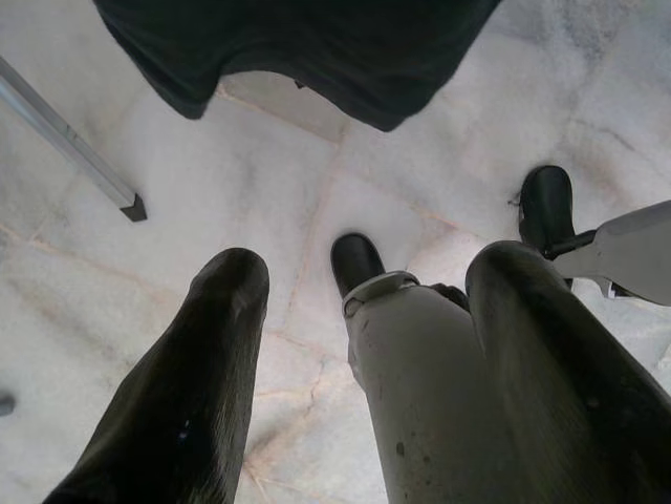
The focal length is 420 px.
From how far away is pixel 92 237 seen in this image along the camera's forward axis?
22.42 inches

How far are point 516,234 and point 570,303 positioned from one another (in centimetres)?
56.6

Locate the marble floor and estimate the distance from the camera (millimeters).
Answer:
(398, 179), 574 millimeters

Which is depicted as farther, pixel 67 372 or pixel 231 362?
pixel 67 372

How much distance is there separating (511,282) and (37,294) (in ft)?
2.23

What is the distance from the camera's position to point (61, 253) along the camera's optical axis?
1.877 ft

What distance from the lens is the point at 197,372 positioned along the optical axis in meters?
0.06

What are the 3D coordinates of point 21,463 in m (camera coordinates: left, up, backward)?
(0.480, -0.320, -0.625)

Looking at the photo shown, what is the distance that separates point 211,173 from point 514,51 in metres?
0.43

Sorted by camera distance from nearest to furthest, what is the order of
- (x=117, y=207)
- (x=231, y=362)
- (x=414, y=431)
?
1. (x=231, y=362)
2. (x=414, y=431)
3. (x=117, y=207)

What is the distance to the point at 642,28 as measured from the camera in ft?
1.82

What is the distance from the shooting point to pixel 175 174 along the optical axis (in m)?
0.56

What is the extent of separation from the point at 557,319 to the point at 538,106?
0.59m

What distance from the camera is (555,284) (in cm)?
7.9

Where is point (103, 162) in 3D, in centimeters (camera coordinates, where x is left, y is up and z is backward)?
(28.5, 10.8, -50.2)

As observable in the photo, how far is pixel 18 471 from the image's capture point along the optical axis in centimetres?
62.7

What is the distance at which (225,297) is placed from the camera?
77 millimetres

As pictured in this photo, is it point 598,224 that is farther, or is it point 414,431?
point 598,224
